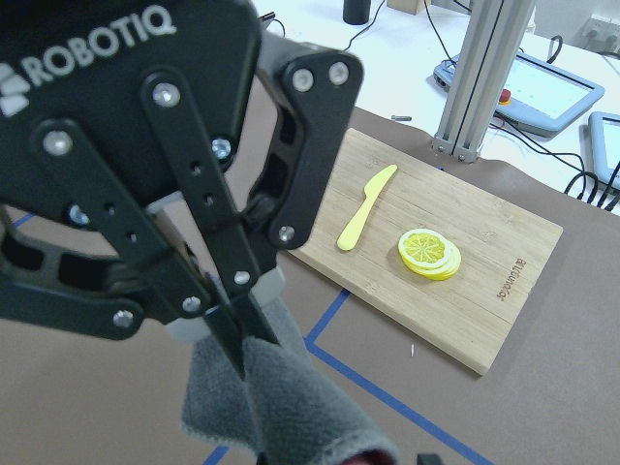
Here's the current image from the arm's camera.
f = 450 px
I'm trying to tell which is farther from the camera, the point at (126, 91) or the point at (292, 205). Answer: The farther one is the point at (292, 205).
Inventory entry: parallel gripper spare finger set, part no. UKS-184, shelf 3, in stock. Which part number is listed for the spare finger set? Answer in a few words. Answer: UKS-184
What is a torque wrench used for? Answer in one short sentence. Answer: It tightens bolts or nuts to a set torque.
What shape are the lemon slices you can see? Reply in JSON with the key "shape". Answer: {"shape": "round"}
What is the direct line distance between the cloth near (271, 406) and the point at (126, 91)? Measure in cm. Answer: Straight line: 10.7 centimetres.
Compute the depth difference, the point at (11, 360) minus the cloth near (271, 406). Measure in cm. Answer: Depth difference is 30.5 centimetres.
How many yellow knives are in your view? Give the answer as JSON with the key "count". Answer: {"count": 1}
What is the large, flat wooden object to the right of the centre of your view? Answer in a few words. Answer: a cutting board
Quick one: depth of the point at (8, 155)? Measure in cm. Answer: It's roughly 10.3 centimetres from the lens.
